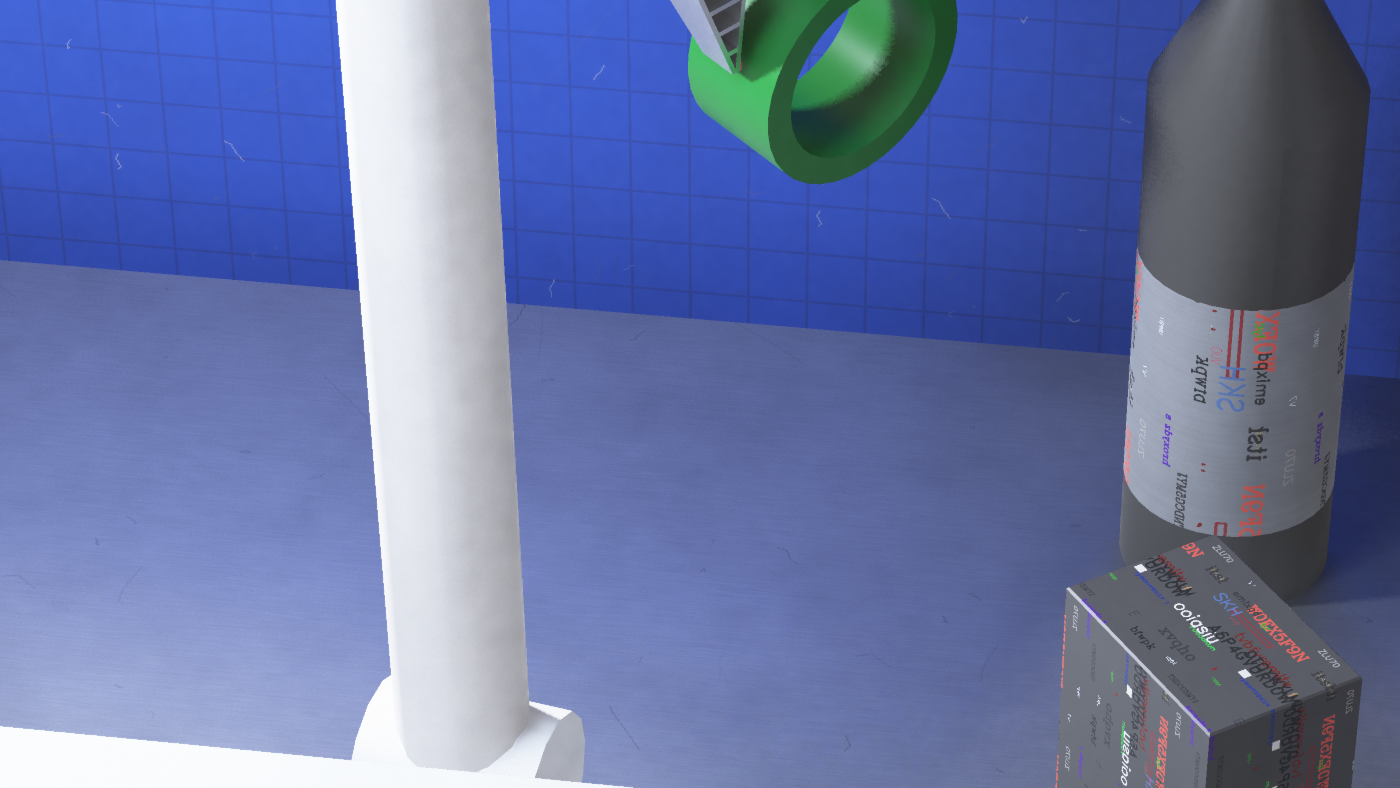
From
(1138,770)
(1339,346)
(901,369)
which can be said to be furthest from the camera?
(901,369)

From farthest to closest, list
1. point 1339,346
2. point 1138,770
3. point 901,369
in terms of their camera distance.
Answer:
1. point 901,369
2. point 1339,346
3. point 1138,770

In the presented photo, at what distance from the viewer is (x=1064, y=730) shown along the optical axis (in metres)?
1.780

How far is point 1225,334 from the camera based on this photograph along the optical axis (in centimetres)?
192.4

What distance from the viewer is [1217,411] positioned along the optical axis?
6.391ft

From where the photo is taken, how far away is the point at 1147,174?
6.292 ft

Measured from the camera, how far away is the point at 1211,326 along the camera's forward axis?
192.4cm

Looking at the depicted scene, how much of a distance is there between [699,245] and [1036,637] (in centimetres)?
31.1

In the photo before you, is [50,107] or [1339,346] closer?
[1339,346]

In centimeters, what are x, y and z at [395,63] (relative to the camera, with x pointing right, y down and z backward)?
(-9.0, -9.8, -142.5)

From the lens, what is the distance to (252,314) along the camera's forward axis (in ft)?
7.154

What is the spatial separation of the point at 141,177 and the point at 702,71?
44.0cm

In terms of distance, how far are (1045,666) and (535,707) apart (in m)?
0.403

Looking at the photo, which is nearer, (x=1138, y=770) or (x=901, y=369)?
(x=1138, y=770)

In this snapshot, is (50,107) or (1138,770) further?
(50,107)

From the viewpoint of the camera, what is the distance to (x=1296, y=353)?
193.3 centimetres

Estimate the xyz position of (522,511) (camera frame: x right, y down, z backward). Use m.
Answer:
(-0.076, 0.050, -2.065)

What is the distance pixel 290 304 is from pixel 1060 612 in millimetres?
402

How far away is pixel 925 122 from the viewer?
7.077ft

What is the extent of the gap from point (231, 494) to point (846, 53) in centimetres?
34.3

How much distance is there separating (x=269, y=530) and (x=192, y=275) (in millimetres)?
250

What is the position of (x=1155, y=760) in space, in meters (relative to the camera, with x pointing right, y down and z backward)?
(0.163, 0.131, -1.720)

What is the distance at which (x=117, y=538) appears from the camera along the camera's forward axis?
2052 millimetres
